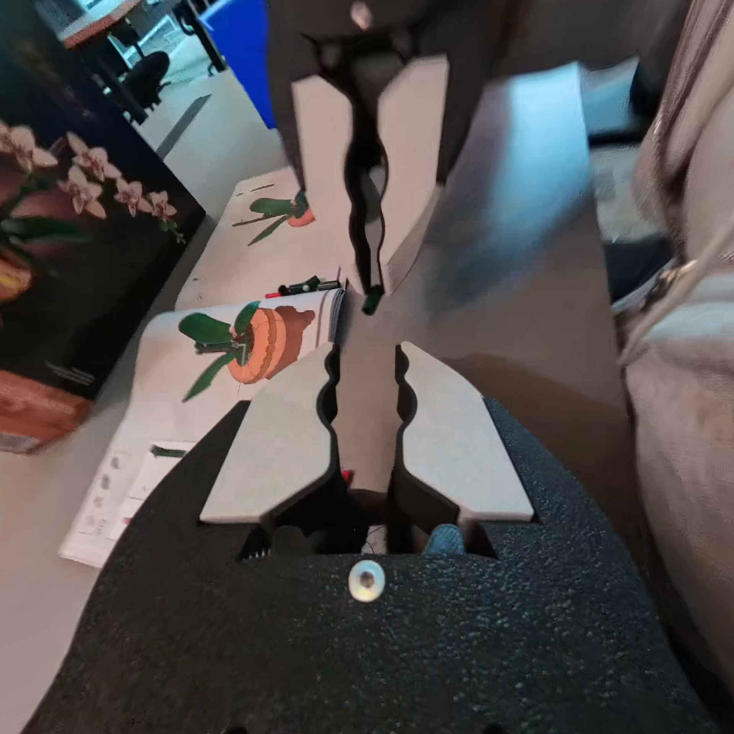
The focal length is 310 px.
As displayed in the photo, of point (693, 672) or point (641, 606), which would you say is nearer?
point (641, 606)

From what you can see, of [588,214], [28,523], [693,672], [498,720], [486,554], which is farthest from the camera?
[28,523]

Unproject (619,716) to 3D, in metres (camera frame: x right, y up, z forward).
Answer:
(0.030, -0.042, 0.037)

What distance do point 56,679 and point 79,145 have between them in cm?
35.8

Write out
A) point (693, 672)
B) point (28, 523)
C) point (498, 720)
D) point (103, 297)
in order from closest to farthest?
point (498, 720)
point (693, 672)
point (28, 523)
point (103, 297)

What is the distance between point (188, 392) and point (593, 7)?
1.078 ft

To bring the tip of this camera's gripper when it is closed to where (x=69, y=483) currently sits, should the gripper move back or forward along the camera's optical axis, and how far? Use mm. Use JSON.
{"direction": "forward", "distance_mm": 93}

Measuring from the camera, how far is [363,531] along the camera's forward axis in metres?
0.154

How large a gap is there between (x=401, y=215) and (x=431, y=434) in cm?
10.1

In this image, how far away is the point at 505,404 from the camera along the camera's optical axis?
160 mm

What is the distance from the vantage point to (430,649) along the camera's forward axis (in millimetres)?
43

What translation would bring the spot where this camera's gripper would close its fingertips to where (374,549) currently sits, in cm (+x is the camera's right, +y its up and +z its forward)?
(0.3, -9.7, 0.5)

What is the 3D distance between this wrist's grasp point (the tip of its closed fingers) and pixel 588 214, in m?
0.175

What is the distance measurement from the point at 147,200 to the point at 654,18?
1.254 feet

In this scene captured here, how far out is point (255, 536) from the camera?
0.061 m

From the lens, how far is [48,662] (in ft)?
0.580

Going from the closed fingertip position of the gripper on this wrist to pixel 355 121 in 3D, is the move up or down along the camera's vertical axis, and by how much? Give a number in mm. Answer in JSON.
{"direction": "up", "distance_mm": 94}

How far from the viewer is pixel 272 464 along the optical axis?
0.243ft

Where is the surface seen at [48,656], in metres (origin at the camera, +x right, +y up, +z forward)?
(-0.184, -0.168, 0.178)

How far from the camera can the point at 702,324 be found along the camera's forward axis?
10.4cm

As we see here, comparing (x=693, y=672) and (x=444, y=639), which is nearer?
(x=444, y=639)

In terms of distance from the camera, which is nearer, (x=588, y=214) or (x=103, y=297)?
(x=588, y=214)

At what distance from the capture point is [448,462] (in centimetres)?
7.4

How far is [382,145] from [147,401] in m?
0.250

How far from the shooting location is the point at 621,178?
0.404 metres

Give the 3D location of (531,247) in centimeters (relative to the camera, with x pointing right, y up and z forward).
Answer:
(10.6, 7.7, 19.9)

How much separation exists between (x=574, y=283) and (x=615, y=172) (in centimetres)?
36.3
